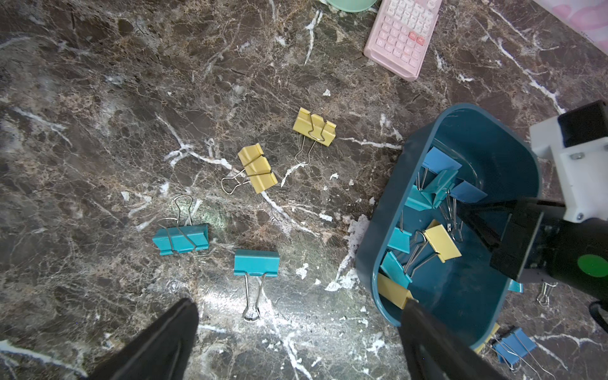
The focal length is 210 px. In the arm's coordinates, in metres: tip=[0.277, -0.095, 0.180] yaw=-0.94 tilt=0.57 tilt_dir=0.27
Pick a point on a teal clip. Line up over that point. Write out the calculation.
Teal clip: pixel (182, 239)
Spot straight below the gripper: (267, 243)
Offset right in the picture ≈ -0.090 m
Offset up in the picture ≈ 0.010 m
Picture right, in the arm's axes = (cos(yaw), sin(yaw)) = (cos(-0.94), sin(-0.94)) = (0.590, -0.808)
Picture up, in the arm's axes = (-sin(yaw), cos(yaw)) = (0.808, 0.590)
Move = offset right · picture right + offset up · picture up = -0.090 · (0.590, -0.808) + 0.010 · (0.808, 0.590) = (-0.045, 0.079) m
Target = tip + move = (0.277, -0.095) + (-0.045, 0.079) = (0.232, -0.016) m
Length of the move = √((-0.045)² + 0.079²) = 0.091 m
Lined up before the move (within 0.02 m)? 0.091 ≥ 0.02, so no
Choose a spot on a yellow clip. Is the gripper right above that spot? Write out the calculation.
Yellow clip: pixel (391, 290)
Spot straight below the gripper: (267, 243)
Offset right in the picture ≈ 0.140 m
Offset up in the picture ≈ -0.051 m
Picture right, in the arm's axes = (cos(yaw), sin(yaw)) = (cos(-0.94), sin(-0.94)) = (0.590, -0.808)
Picture up, in the arm's axes = (-sin(yaw), cos(yaw)) = (0.808, 0.590)
Move = offset right · picture right + offset up · picture up = 0.140 · (0.590, -0.808) + (-0.051) · (0.808, 0.590) = (0.041, -0.143) m
Target = tip + move = (0.277, -0.095) + (0.041, -0.143) = (0.318, -0.238) m
Length of the move = √(0.041² + (-0.143)²) = 0.149 m
Lined up (within 0.02 m)? 0.149 ≥ 0.02, so no
